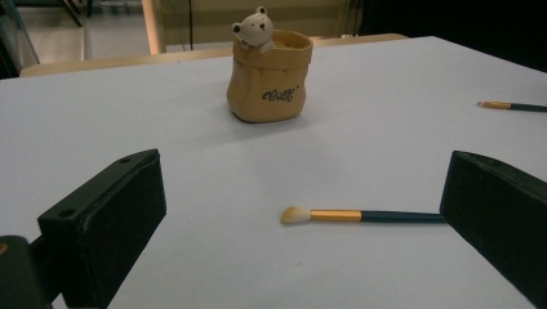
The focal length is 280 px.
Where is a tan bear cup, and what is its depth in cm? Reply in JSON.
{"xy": [266, 88], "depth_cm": 26.4}
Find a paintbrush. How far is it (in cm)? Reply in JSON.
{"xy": [490, 104], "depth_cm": 37.0}
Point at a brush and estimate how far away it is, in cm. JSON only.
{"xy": [297, 214], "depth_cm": 19.2}
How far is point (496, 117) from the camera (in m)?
0.351
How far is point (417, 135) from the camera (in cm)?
30.1
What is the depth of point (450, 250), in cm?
18.6
